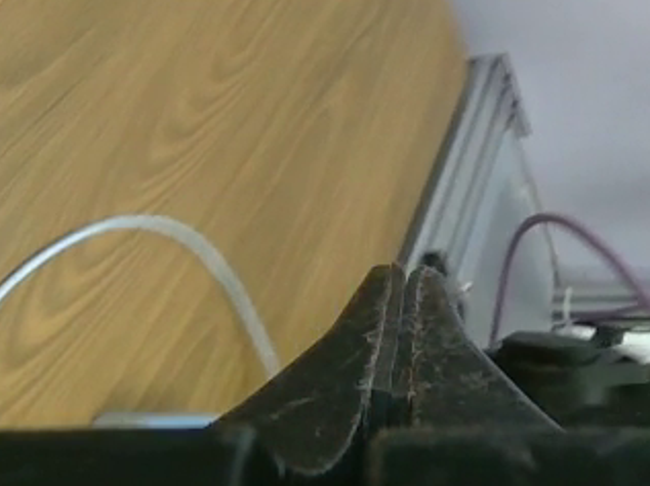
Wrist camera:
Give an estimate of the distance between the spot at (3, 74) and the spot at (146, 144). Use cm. 6.6
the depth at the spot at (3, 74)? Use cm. 26.8
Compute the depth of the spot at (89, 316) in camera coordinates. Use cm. 29.9
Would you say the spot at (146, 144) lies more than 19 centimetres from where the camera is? Yes
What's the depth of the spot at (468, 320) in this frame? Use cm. 61.7
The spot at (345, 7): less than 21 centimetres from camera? No
